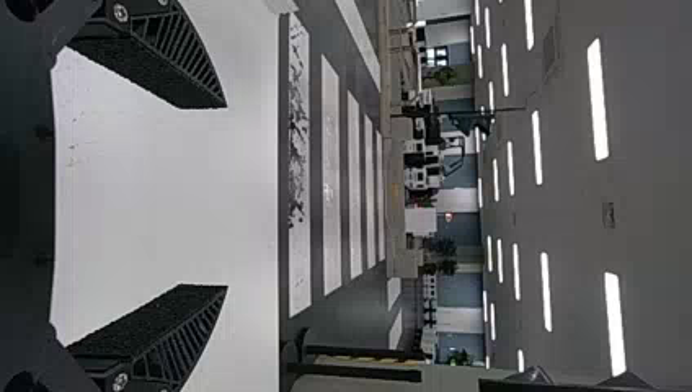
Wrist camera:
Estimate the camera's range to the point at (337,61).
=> about 383.7 cm
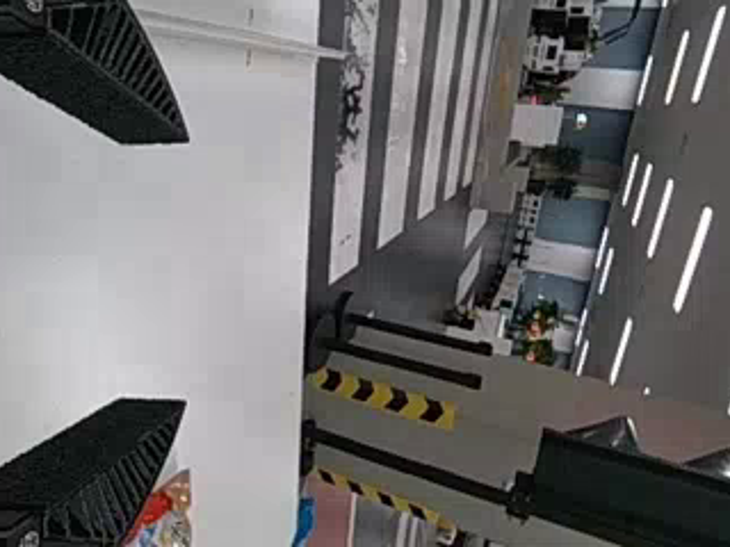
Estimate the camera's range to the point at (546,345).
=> about 1036.0 cm
